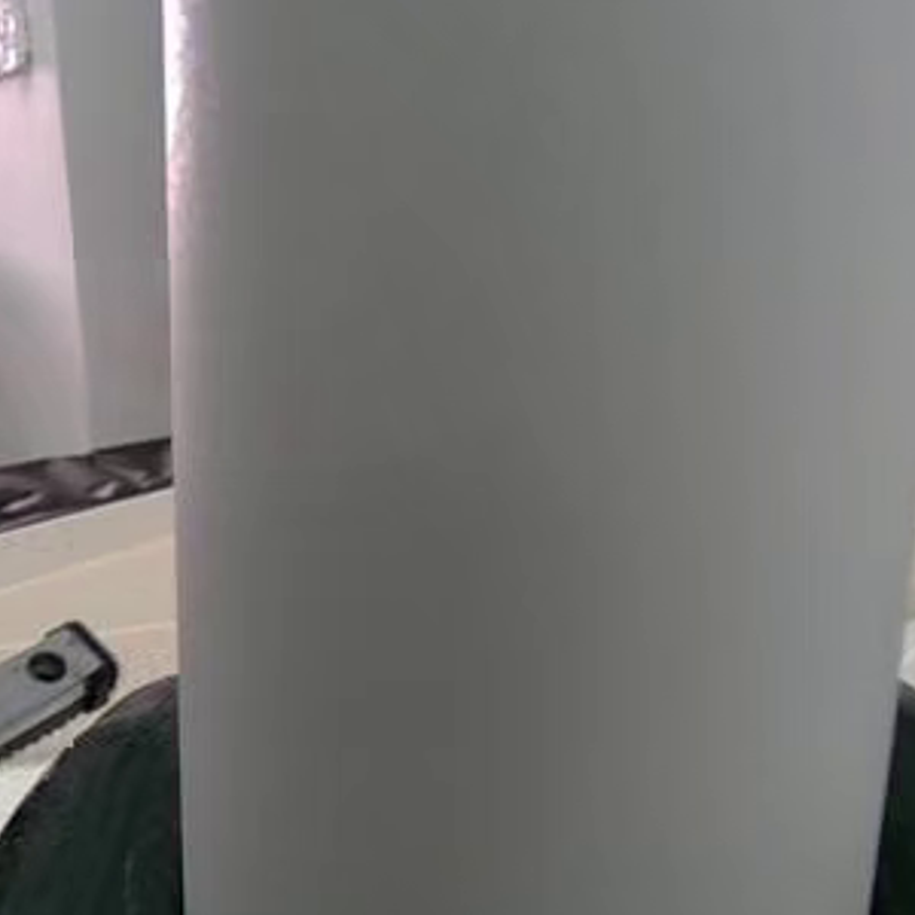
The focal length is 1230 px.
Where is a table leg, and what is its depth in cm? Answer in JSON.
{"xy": [581, 605], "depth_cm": 5.6}
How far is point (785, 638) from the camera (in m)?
0.058
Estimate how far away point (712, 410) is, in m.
0.056
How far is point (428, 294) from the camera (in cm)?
5.5
